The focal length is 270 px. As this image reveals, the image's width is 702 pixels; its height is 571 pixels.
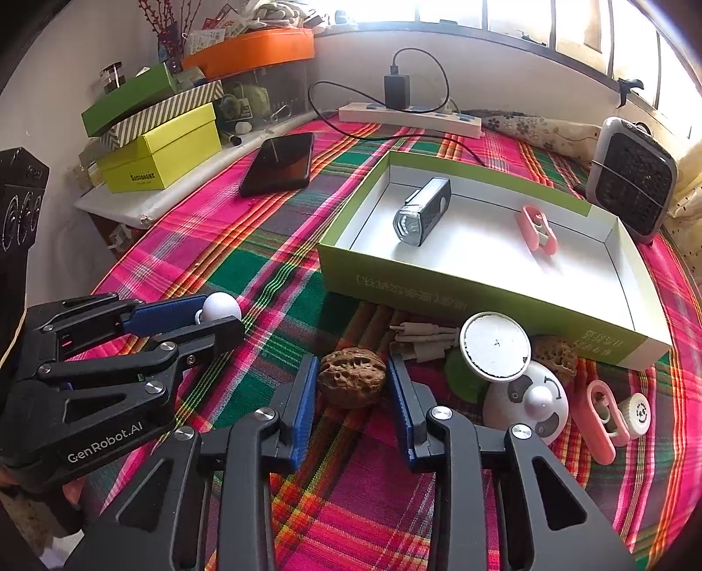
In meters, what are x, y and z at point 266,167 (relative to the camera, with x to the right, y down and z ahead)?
(-0.094, -0.145, 0.274)

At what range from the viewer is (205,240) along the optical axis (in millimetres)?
212

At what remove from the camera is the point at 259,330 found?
5.85 inches

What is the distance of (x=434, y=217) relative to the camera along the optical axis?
0.604ft

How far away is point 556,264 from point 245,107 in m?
0.567

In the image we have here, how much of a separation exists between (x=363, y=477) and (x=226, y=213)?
24.6cm

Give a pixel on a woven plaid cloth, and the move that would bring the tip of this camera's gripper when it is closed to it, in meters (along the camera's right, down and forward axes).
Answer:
[272, 272], offset (-0.053, -0.051, 0.049)

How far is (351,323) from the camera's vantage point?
148mm

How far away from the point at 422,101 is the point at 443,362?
54.5 centimetres

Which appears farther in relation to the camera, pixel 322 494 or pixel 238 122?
pixel 238 122

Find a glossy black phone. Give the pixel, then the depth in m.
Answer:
(278, 164), 0.275 m

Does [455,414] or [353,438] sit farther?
[353,438]

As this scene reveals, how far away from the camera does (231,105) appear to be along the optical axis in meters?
0.422

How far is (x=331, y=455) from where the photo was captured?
4.06 inches

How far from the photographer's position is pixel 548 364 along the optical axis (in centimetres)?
9.7

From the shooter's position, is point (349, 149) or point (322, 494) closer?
point (322, 494)

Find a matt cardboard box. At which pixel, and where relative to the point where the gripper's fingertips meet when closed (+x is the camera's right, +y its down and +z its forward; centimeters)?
[482,294], offset (6.3, -3.6, -1.1)

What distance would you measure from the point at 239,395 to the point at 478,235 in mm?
193

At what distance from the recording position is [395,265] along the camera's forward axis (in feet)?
0.413

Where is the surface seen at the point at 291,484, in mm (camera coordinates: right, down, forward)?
(-25, 83, 95)
